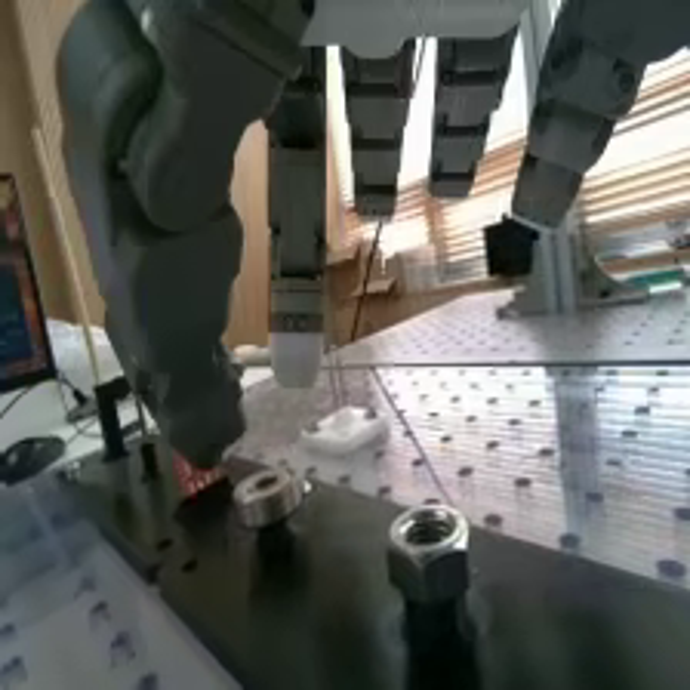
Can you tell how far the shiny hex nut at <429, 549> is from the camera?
9.2 centimetres
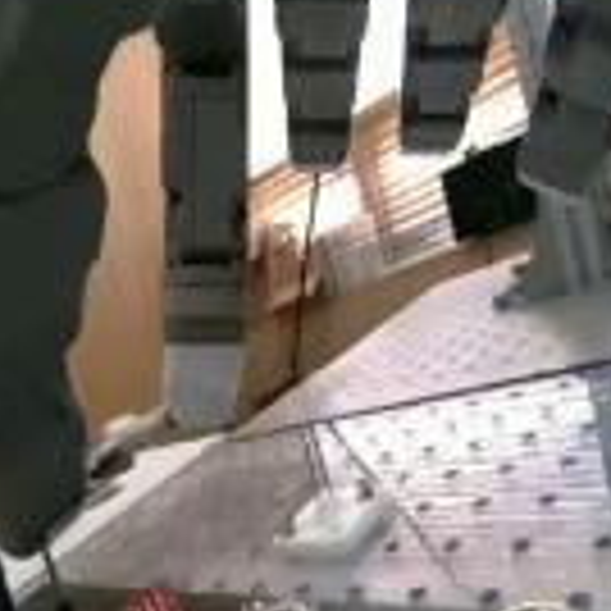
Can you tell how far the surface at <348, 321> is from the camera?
318.6 centimetres
